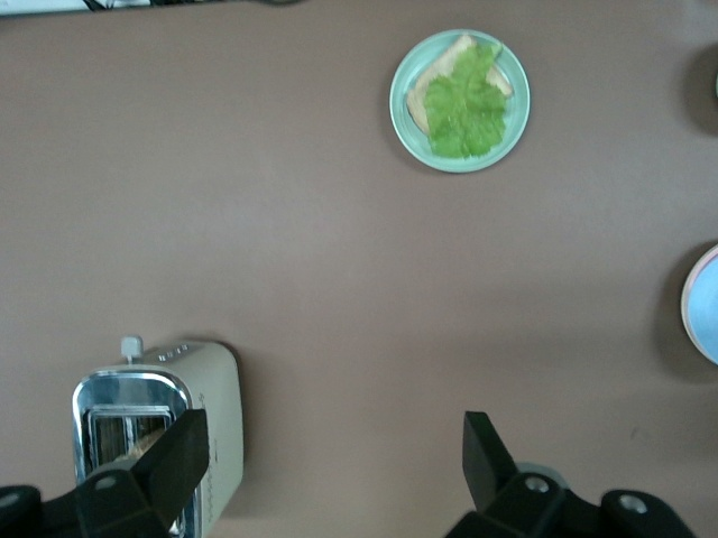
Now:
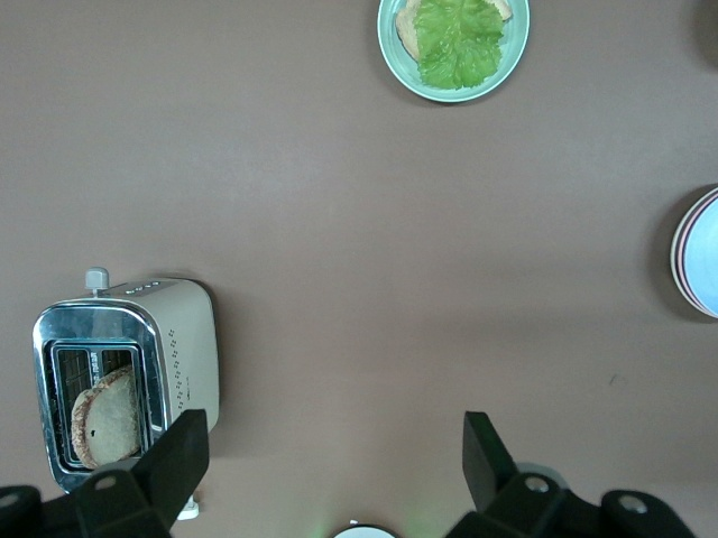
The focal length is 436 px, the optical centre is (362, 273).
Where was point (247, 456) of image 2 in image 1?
[270, 516]
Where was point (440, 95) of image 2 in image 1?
[450, 165]
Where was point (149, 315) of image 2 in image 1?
[180, 380]
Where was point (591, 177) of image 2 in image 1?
[598, 236]
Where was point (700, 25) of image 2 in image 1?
[688, 95]
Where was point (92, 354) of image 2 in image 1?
[127, 421]
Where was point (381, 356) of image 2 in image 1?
[402, 414]
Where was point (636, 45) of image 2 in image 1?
[631, 114]
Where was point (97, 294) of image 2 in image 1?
[131, 361]
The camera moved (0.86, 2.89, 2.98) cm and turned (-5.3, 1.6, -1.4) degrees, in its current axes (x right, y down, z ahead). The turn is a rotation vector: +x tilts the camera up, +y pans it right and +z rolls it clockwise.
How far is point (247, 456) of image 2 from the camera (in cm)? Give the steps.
Same point in image 1: (270, 516)
Lens distortion: small
With the camera's turn undone = (270, 516) rotated by (5.3, -1.6, 1.4) degrees = (256, 465)
Disparity in x = 256 - 247 = 9 px, too small to triangulate
Estimated depth: about 68.4 cm
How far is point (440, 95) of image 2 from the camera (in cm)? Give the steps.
Same point in image 1: (450, 165)
Lens distortion: small
With the camera's turn undone = (450, 165) rotated by (5.3, -1.6, 1.4) degrees = (443, 124)
Disparity in y = 124 - 95 = 29 px
Pixels from centre = 124 - 273 = -149 px
Depth = (focal length * move down - pixels from centre * move ahead) / disparity = (436 * 2.89 - (-149) * 2.98) / 29 = (1260.04 - (-444.02)) / 29 = 1704.06 / 29 = 58.8 cm
